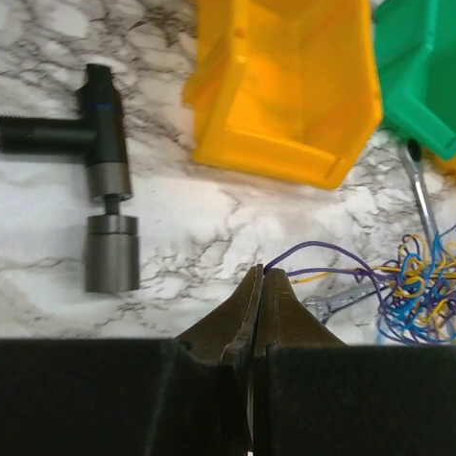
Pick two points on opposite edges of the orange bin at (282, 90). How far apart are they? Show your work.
Actual size ≈ 13.8 cm
Edge pixels: (183, 92), (379, 92)
Size in pixels = 379 - 183 = 196 px
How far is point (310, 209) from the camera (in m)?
0.32
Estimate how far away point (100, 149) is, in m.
0.20
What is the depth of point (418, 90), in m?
0.46
